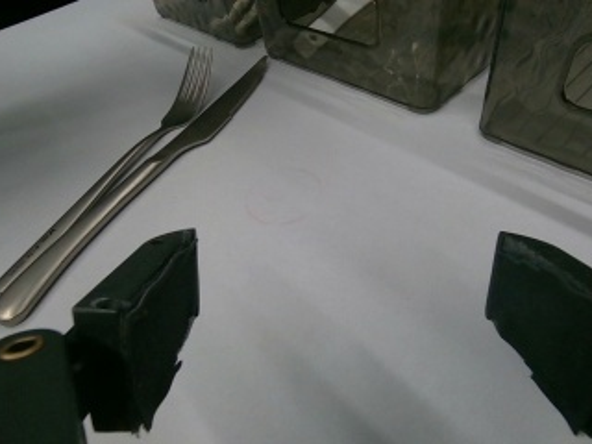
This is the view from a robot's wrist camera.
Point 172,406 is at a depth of 14 cm.
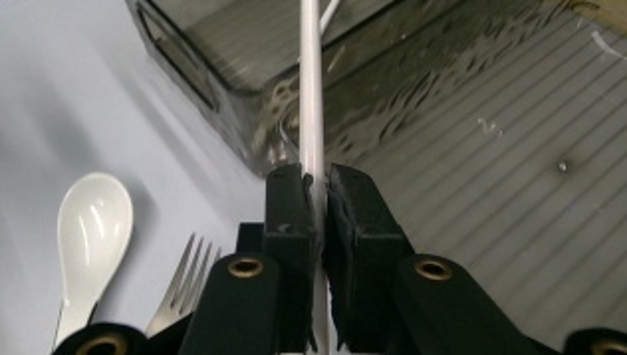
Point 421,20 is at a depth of 23 cm.
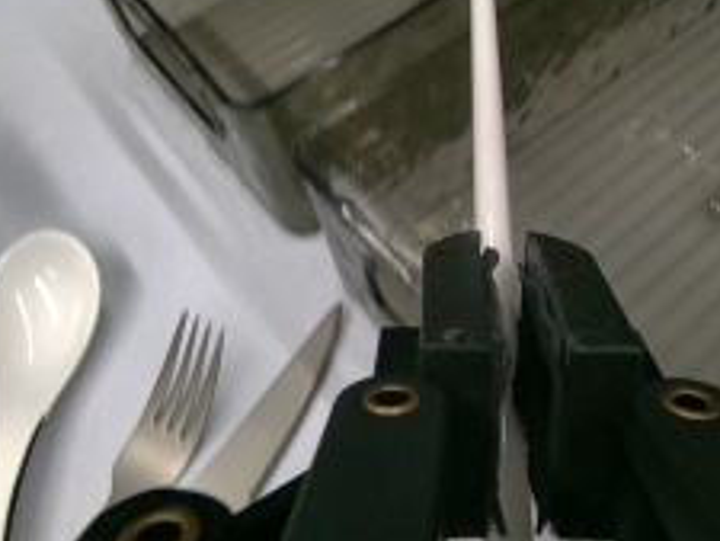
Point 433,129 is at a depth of 24 cm.
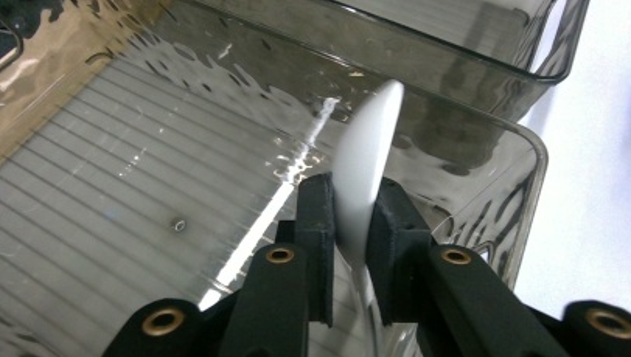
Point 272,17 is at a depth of 16 cm.
